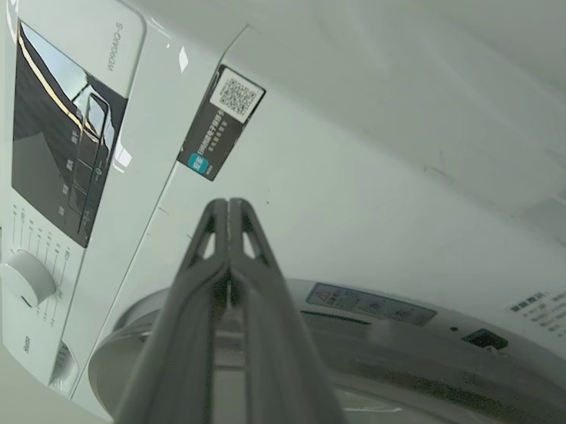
What's the z-distance of the spot at x=449, y=323 from the camera? Answer in mm. Roughly is fine. Tell me briefly.
From where the picture was taken, the spot at x=449, y=323 is about 261 millimeters away.
What's the z-distance of the spot at x=332, y=328 from the camera? Answer in mm. Roughly is fine. Tell me briefly.
From where the picture was taken, the spot at x=332, y=328 is about 242 millimeters away.
What's the z-distance of the spot at x=199, y=99 from the camera? Answer in mm. Roughly is fine. Tell me briefly.
From where the picture was taken, the spot at x=199, y=99 is about 183 millimeters away.
What's the z-distance of the spot at x=538, y=285 from the camera? Answer in mm. Roughly is fine. Tell me briefly.
From where the picture was taken, the spot at x=538, y=285 is about 228 millimeters away.
What's the z-distance of the spot at x=552, y=307 from the camera? Answer in mm. Roughly is fine. Tell me briefly.
From where the picture was taken, the spot at x=552, y=307 is about 237 millimeters away.
